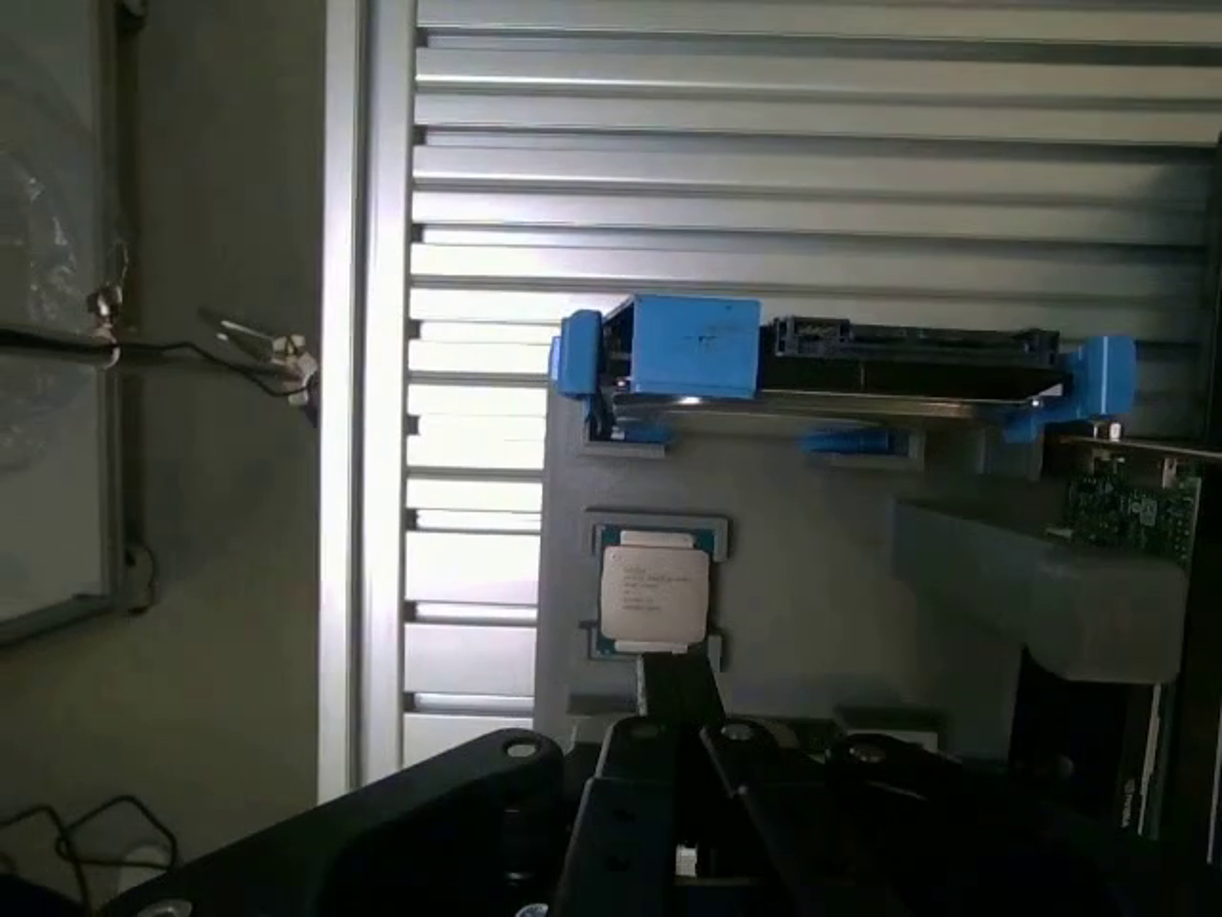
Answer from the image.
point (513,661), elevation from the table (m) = 0.00
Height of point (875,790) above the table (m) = 0.21
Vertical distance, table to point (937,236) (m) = 0.00
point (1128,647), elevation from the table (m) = 0.14
